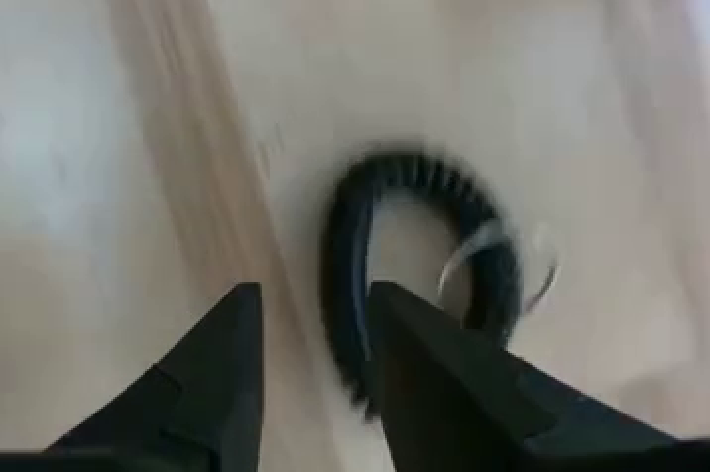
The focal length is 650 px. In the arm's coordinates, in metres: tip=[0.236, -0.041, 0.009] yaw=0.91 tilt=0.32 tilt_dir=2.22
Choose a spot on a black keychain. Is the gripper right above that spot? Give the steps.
Black keychain: pixel (399, 252)
Going straight down, the gripper lands at: (309, 297)
Offset right in the picture ~ 0.019 m
Offset up in the picture ~ 0.008 m
Picture right, in the arm's axes = (cos(yaw), sin(yaw)) = (cos(0.91), sin(0.91)) = (0.614, 0.790)
Picture up, in the arm's axes = (-sin(yaw), cos(yaw)) = (-0.790, 0.614)
Move = offset right * picture right + offset up * picture up = 0.019 * (0.614, 0.790) + 0.008 * (-0.790, 0.614) = (0.005, 0.020) m
New position = tip + move = (0.236, -0.041) + (0.005, 0.020) = (0.241, -0.021) m
Distance to move = sqrt(0.005**2 + 0.020**2) = 0.021 m
Lined up (within 0.02 m)? 0.021 >= 0.02, so no
